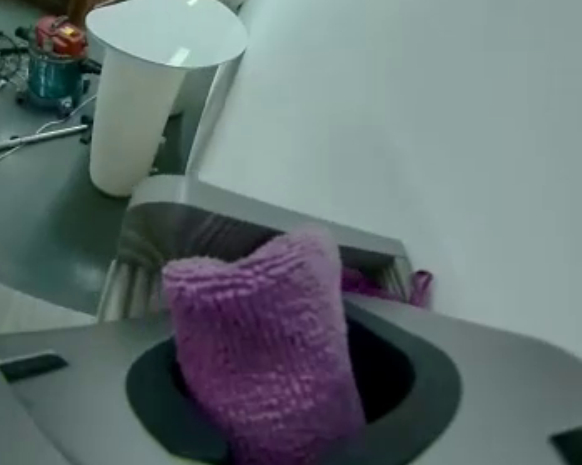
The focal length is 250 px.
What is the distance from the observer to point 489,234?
10.8cm

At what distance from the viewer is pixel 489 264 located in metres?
0.106

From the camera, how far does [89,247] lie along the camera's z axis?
0.899m

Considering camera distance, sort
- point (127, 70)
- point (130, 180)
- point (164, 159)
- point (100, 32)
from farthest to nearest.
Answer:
point (164, 159) → point (130, 180) → point (127, 70) → point (100, 32)

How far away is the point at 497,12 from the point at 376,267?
0.189 meters

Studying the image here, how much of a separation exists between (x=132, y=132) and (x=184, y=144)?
2.238 ft

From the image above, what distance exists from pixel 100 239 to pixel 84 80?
972 millimetres

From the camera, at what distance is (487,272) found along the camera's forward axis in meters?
0.107

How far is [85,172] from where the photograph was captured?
100.7 centimetres

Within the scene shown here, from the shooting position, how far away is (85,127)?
41.55 inches

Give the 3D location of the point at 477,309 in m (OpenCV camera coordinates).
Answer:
(0.088, 0.043, 0.108)

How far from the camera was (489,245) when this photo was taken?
107mm

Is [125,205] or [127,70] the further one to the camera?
[125,205]

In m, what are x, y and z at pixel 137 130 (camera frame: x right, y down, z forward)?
(-0.569, -0.337, 0.786)

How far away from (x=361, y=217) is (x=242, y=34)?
127.9 centimetres

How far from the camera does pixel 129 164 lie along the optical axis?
2.993 feet

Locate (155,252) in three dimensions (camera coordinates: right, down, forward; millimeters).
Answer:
(-56, 10, 101)

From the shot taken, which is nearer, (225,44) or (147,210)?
(147,210)

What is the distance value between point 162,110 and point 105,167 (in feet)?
1.214

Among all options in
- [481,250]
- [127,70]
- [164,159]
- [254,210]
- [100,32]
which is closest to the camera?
[254,210]

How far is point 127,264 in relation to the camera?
11.6cm

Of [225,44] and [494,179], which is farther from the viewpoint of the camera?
[225,44]
